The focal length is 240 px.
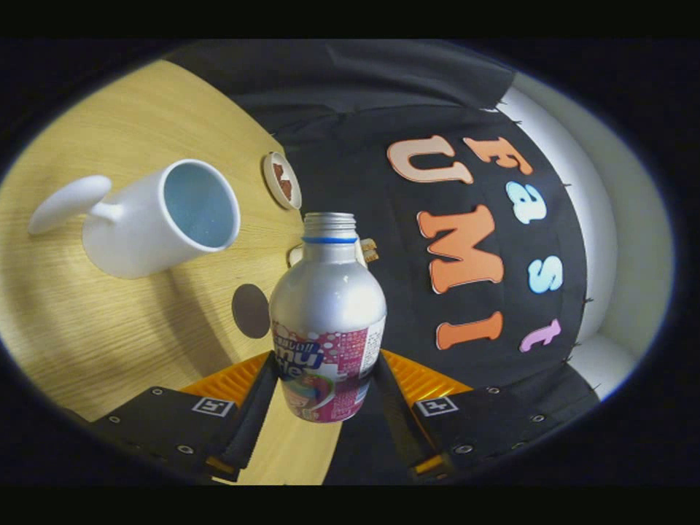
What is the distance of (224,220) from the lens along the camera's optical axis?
15.7cm

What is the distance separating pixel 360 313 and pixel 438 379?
2.37 inches

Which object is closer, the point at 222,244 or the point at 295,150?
the point at 222,244

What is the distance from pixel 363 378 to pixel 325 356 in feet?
0.12

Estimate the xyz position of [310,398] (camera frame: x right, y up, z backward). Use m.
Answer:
(-0.021, -0.093, -0.117)

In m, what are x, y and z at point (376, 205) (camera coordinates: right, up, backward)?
(0.100, 0.235, -0.831)

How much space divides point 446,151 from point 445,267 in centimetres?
53.5

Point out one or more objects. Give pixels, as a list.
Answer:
- light wood-grain worktop [88,328]

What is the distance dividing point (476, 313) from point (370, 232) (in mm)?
528

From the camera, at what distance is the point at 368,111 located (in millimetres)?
806

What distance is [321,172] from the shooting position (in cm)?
86.1

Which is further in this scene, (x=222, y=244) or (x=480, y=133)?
(x=480, y=133)

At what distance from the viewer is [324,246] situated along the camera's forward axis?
11.4cm

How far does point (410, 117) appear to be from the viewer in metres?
0.81

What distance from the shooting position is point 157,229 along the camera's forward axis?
0.09 m

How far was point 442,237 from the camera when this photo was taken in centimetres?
78.4

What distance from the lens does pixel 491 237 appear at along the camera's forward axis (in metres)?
0.76

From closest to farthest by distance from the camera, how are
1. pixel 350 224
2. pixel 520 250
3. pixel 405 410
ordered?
1. pixel 405 410
2. pixel 350 224
3. pixel 520 250
